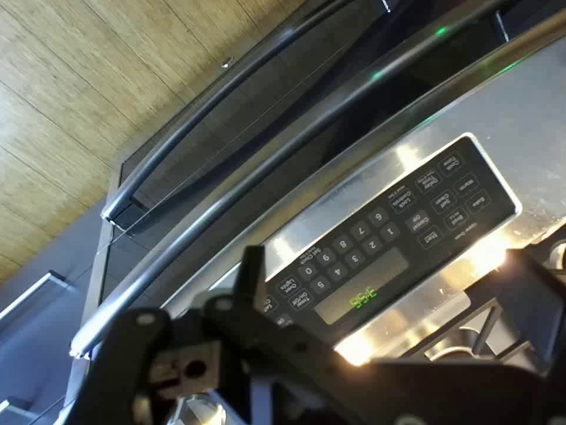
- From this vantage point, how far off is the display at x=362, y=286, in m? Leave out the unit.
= 0.379
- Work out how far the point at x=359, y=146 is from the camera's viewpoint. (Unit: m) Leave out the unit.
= 0.354
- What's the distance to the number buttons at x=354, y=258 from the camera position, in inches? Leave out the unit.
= 14.6
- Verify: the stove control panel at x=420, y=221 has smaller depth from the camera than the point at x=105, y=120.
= yep
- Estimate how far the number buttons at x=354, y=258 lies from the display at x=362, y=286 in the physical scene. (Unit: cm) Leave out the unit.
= 2.8
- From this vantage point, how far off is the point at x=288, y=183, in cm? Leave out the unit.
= 44.9
